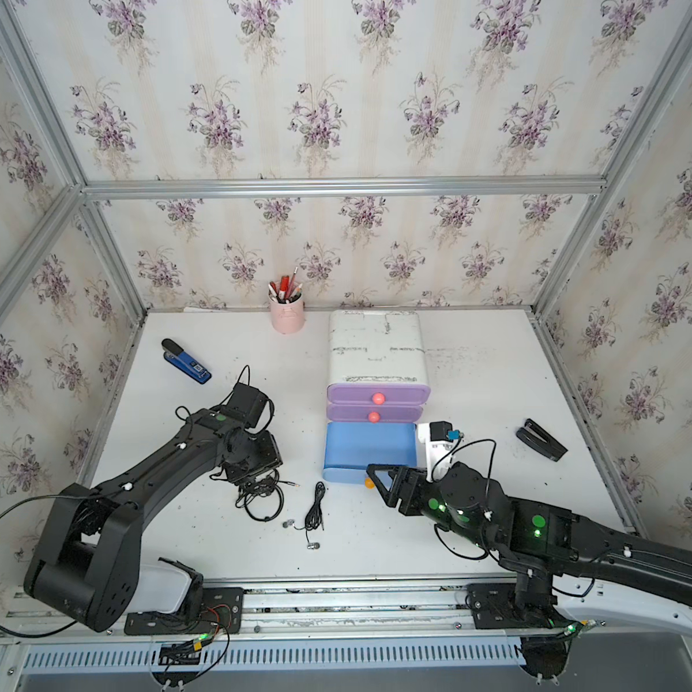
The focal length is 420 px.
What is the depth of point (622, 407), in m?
0.960
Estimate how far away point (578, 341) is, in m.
1.117
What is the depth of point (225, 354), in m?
1.127
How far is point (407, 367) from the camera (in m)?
0.836
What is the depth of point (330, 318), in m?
0.914
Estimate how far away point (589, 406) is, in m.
1.074
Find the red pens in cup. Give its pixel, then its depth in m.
(284, 293), 1.135 m
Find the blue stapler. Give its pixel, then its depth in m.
(174, 354), 1.072 m
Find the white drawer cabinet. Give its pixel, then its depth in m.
(365, 345), 0.850 m
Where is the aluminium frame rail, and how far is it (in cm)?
(279, 189), 98.1 cm
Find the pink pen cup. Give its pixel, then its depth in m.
(288, 319), 1.136 m
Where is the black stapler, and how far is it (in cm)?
(532, 433), 95.3 cm
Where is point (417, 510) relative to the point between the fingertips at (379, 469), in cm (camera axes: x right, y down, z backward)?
4.8, 3.9, 8.3
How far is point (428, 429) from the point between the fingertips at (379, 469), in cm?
11.9
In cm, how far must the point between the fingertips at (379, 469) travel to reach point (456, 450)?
14.7
